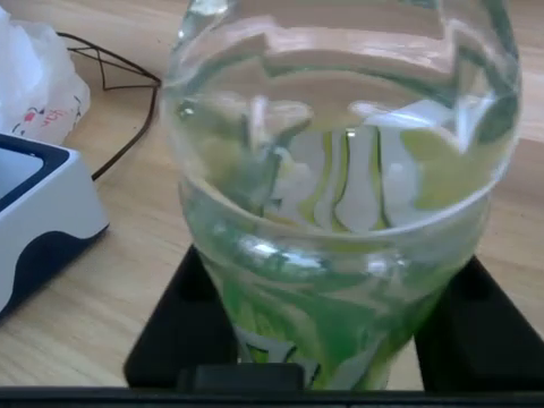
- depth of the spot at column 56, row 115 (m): 0.40
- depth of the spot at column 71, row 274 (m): 0.26
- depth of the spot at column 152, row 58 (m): 0.58
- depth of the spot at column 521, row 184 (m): 0.35
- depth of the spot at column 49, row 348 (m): 0.22
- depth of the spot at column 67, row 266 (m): 0.27
